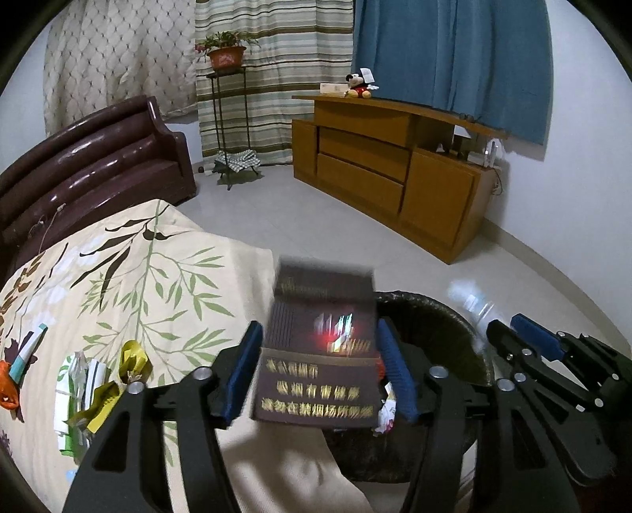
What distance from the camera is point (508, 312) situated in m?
0.86

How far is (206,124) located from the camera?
175.6 centimetres

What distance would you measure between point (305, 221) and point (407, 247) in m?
0.59

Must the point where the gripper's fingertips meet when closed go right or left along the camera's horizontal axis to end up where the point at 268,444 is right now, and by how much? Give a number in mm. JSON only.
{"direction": "left", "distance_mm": 28}

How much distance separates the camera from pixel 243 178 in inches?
74.94

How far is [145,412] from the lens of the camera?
1.97 inches

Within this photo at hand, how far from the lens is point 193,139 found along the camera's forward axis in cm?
186.8

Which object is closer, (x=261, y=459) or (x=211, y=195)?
(x=261, y=459)

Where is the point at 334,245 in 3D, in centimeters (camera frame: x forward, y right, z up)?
(121.1, 7.3, 9.9)

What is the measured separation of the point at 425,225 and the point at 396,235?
19.5 cm

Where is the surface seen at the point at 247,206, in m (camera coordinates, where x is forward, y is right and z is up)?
(1.528, -0.480, 0.391)

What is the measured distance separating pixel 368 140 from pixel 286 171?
102.7 centimetres

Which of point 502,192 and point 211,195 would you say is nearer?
point 502,192

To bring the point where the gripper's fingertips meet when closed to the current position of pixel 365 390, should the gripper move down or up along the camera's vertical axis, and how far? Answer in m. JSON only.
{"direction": "down", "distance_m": 0.017}

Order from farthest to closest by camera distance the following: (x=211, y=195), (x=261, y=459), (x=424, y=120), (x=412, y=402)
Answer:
(x=211, y=195) > (x=424, y=120) > (x=261, y=459) > (x=412, y=402)

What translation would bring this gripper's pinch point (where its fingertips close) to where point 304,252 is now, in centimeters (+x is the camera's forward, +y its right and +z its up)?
(103.8, -7.4, 9.8)

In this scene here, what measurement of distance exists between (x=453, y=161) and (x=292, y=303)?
1034 millimetres

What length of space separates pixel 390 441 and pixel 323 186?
1586 millimetres

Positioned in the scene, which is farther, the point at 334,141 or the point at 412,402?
the point at 334,141

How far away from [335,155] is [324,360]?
4.828ft

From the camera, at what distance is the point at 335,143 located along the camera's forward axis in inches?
51.98

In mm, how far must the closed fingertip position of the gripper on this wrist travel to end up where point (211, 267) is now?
129

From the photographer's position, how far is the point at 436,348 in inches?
12.06

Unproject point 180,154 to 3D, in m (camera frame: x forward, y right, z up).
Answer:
(1.386, -0.993, 0.794)

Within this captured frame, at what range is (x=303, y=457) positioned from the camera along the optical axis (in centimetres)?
10.6

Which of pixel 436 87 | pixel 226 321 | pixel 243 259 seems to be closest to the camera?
pixel 226 321

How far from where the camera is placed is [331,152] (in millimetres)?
1391
